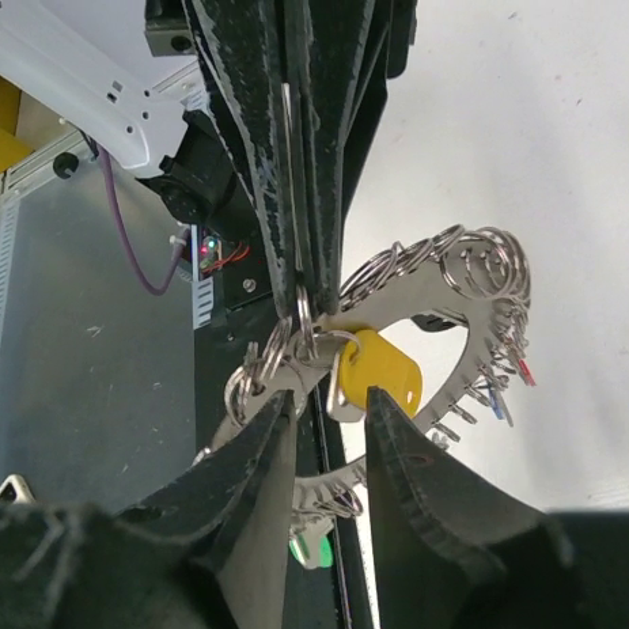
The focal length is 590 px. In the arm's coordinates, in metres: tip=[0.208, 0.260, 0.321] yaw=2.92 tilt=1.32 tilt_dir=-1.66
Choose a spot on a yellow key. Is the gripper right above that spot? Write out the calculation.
Yellow key: pixel (371, 367)
Spot straight below the gripper: (547, 515)
Offset right in the picture: about 0.005 m (as if seen from straight overhead; perspective puts the point's pixel left of the landing spot)
Offset up in the picture: about 0.012 m
Picture right, in the arm's axes = (cos(yaw), sin(yaw)) = (cos(2.92), sin(2.92)) = (-0.976, 0.220)
Picture up, in the arm's axes = (-sin(yaw), cos(yaw)) = (-0.220, -0.976)
Move = offset right * picture right + offset up * picture up = 0.005 * (-0.976, 0.220) + 0.012 * (-0.220, -0.976) = (-0.008, -0.011) m
Goal = tip + move = (0.208, 0.260) + (-0.008, -0.011) = (0.200, 0.249) m
Distance to move = sqrt((-0.008)^2 + (-0.011)^2) = 0.014 m
Lined up (within 0.02 m)? 0.014 < 0.02, so yes
